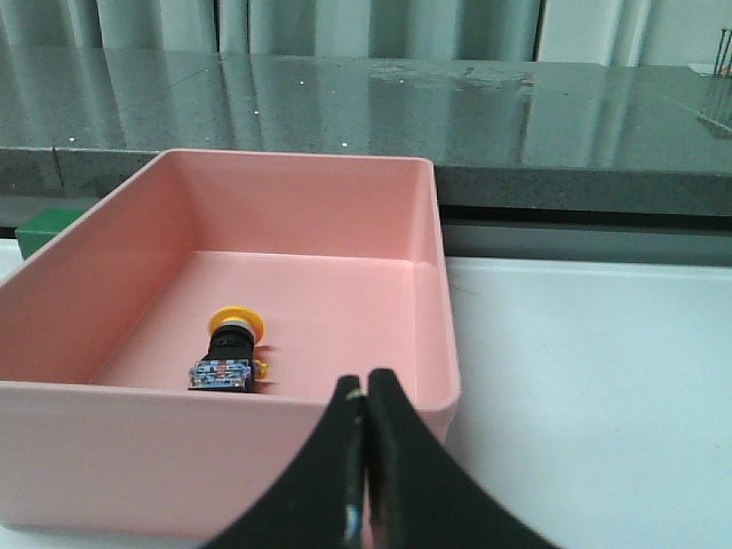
Measured sideways from the fingers, the position of the button at x=229, y=347 is 90 millimetres to the left.
To line up with the pink bin at x=286, y=430, the gripper must shift left.
Depth-wise, along the approach, the pink bin at x=286, y=430 lies in front of the fingers by 97 millimetres.
The button at x=229, y=347 lies ahead of the gripper tips, along the gripper axis, by 227 millimetres.
